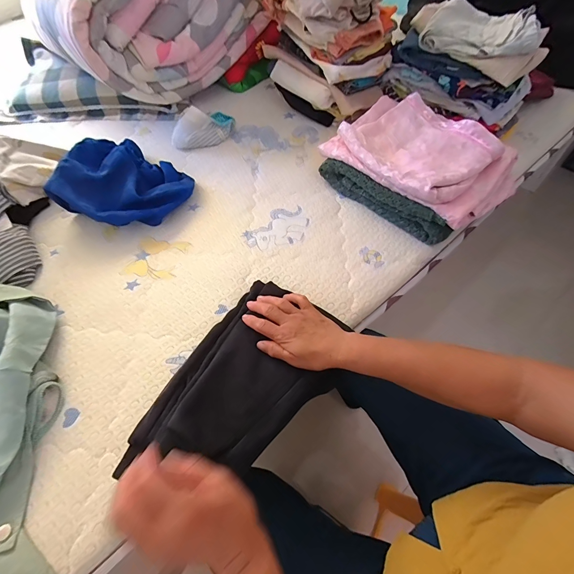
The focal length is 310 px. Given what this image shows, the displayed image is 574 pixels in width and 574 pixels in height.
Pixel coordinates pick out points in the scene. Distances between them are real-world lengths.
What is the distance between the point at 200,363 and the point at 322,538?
0.295 metres

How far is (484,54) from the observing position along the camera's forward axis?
23.90 inches

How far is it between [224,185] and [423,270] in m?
0.459

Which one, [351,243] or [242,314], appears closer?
[242,314]

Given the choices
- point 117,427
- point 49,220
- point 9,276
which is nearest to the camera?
point 117,427

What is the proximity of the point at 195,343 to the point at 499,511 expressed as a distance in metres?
0.437

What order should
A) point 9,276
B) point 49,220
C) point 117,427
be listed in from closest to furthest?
point 117,427 → point 9,276 → point 49,220

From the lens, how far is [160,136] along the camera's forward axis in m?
0.836

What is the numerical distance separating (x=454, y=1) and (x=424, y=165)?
0.431 meters

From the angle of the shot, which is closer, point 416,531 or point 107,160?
point 416,531

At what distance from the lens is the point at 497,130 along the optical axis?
68.6 centimetres

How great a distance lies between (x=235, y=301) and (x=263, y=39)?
0.810 m

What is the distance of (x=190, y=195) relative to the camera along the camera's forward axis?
25.81 inches

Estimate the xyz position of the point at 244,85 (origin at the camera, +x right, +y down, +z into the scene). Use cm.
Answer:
(-12.6, -60.0, 92.1)

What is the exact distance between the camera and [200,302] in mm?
540

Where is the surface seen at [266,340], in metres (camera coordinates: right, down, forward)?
(-0.030, 0.080, 0.457)

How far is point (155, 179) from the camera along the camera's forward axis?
64.6cm

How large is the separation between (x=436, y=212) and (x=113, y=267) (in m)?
0.599

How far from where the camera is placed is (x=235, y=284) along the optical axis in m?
0.555

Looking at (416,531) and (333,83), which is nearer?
(416,531)

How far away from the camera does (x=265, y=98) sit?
0.895m

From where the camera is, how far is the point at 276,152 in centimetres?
75.1

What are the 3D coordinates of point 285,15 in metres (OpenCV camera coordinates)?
(-0.003, -0.620, 0.708)
